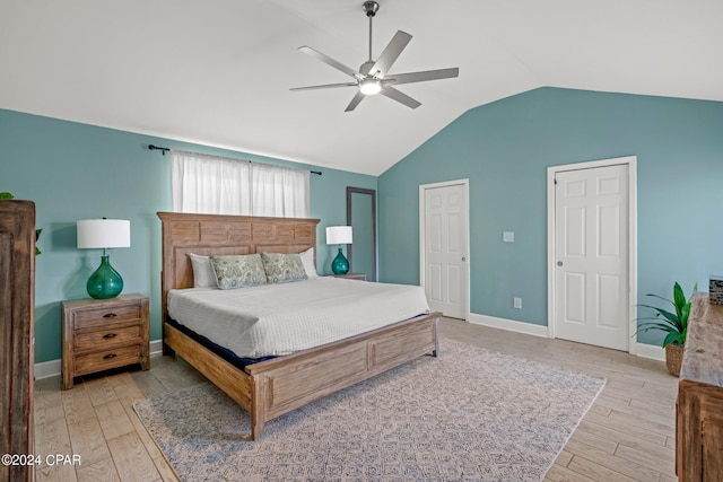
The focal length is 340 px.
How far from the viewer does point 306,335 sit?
7.85 ft

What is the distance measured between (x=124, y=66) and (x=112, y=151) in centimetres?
100

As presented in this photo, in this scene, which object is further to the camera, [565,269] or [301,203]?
[301,203]

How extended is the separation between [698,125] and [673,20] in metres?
1.70

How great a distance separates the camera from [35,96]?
9.58 feet

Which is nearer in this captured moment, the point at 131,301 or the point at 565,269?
the point at 131,301

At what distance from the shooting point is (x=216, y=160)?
4184 mm

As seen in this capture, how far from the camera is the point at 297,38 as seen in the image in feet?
9.85

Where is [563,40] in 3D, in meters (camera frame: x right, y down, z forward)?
(1.61, -1.61, 2.70)

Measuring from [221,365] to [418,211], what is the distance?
3.99 meters

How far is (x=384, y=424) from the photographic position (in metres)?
2.25

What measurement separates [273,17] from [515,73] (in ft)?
8.83

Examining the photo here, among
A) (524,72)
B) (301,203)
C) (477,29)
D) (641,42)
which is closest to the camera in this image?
(641,42)

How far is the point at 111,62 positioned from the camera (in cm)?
279

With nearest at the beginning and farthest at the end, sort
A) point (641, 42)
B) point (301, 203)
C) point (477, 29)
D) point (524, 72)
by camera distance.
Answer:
point (641, 42)
point (477, 29)
point (524, 72)
point (301, 203)

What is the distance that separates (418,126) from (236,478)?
4664mm

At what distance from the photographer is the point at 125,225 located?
3.18 m

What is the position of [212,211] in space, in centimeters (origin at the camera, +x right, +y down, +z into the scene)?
(-182, -36, 416)

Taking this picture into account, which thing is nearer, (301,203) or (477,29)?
(477,29)

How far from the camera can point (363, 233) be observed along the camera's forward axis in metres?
6.04

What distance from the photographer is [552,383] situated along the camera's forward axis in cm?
287

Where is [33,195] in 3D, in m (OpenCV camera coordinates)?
(-2.96, -0.41, 3.05)

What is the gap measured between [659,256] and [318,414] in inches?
141
